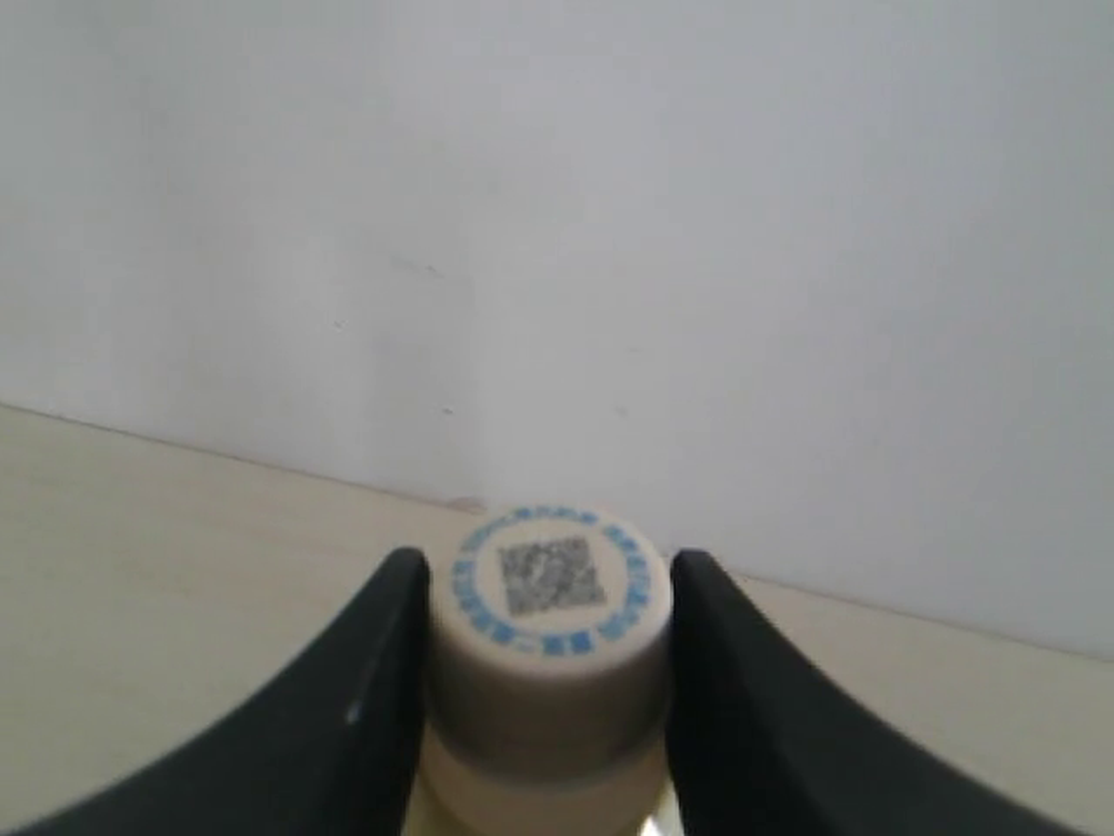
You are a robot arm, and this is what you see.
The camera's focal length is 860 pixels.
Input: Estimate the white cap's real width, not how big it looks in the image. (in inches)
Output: 1.0 inches.
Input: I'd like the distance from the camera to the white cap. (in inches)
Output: 3.8 inches.
